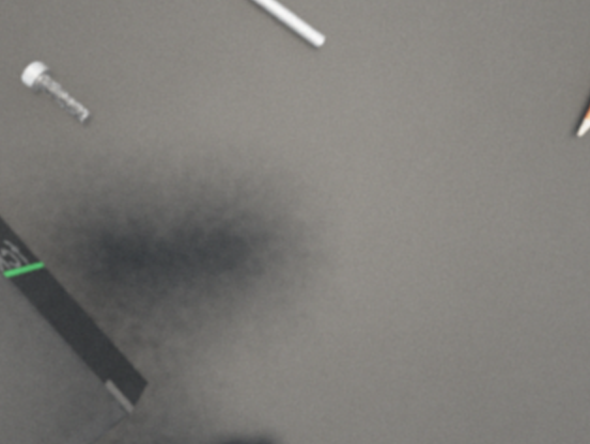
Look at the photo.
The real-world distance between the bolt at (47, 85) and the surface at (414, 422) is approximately 14.7 centimeters.
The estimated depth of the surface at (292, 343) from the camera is 15.4 centimeters.
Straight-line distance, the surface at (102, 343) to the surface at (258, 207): 6.0 centimeters.
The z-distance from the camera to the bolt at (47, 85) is 14.1 centimeters.
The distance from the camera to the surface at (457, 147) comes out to 15.7 centimeters.
